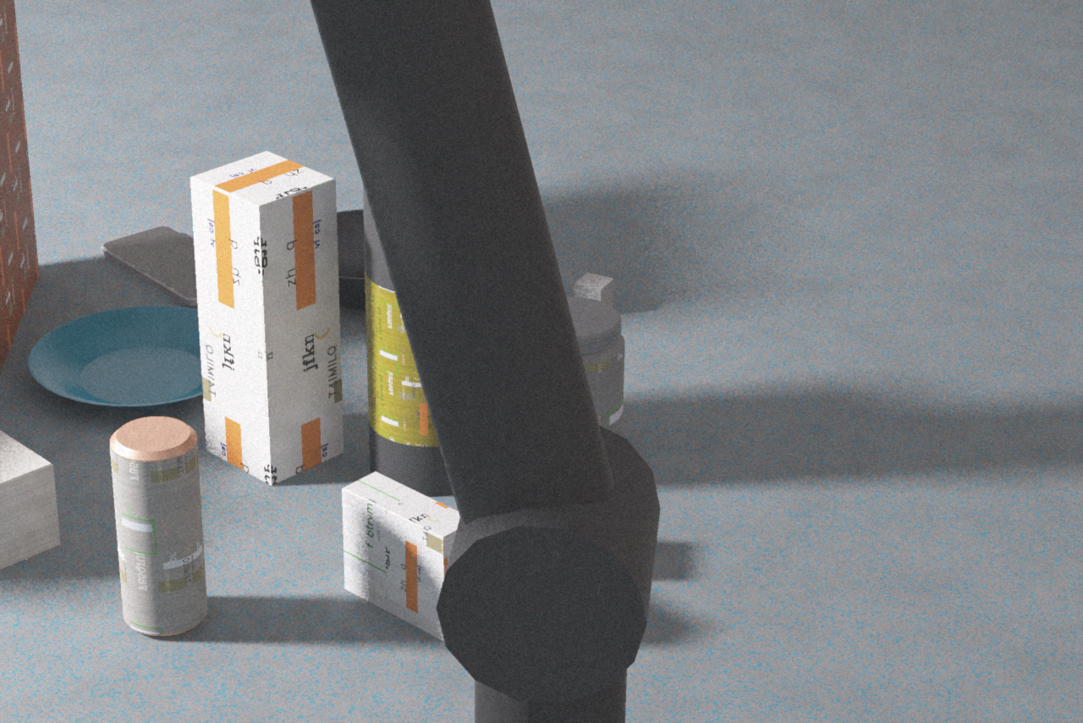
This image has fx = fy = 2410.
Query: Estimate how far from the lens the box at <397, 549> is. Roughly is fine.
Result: The range from the camera to the box at <397, 549> is 1.5 metres.
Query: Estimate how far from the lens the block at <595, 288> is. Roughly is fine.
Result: The block at <595, 288> has a depth from the camera of 1.9 metres.
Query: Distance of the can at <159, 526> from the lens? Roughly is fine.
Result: The distance between the camera and the can at <159, 526> comes out to 1.5 metres.
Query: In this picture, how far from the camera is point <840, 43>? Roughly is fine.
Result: The photo places point <840, 43> at a depth of 2.5 metres.
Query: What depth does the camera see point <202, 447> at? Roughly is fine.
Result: Measured from the camera, point <202, 447> is 1.7 metres away.
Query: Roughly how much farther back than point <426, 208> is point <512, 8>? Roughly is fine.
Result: Behind point <426, 208>, at a greater camera distance, sits point <512, 8>, by 1.5 metres.
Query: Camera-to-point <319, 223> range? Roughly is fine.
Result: The depth of point <319, 223> is 1.6 metres.
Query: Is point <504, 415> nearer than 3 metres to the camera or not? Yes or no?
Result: Yes.
